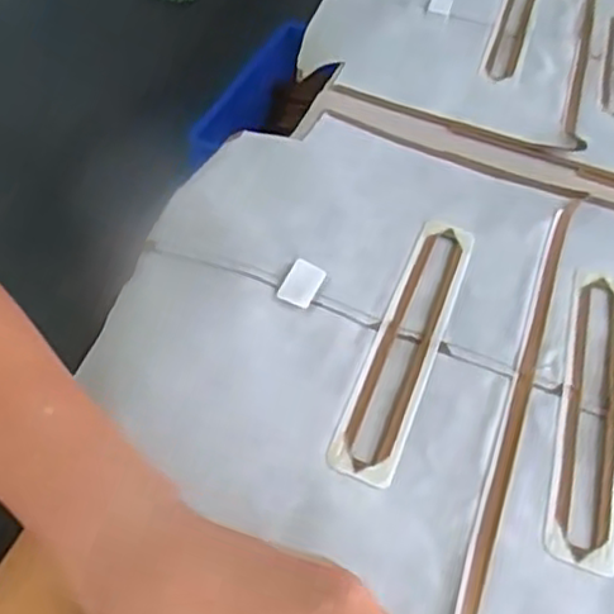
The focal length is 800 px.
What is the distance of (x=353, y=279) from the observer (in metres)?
0.471

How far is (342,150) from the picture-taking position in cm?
55.7

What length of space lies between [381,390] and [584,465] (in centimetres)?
10.3

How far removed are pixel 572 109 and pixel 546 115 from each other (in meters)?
0.023

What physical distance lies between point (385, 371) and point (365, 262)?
78mm

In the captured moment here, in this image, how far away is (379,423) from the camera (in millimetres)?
411

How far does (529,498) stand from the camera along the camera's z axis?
0.401m

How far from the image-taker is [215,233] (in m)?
0.485

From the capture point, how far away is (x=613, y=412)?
0.446 metres

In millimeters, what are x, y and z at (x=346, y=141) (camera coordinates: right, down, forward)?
(27, -118, 565)

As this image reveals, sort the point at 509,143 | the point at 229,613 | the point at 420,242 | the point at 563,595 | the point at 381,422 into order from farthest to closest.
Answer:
the point at 509,143 → the point at 420,242 → the point at 381,422 → the point at 563,595 → the point at 229,613

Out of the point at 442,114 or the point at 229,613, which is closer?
the point at 229,613

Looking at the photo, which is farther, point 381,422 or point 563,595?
point 381,422

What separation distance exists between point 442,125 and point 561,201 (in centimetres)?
10.4

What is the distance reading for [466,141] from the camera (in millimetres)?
594

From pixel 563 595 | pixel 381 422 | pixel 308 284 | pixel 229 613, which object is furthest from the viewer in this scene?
pixel 308 284

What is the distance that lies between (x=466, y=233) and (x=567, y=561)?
205 mm

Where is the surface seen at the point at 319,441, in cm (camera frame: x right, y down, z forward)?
(0.5, 6.5, 39.9)

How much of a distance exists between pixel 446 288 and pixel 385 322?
0.170ft

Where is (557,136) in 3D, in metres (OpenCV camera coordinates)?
(0.182, -0.126, 0.601)

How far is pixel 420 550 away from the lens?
37.1 cm

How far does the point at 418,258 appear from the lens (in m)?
0.501

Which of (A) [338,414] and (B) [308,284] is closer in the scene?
(A) [338,414]
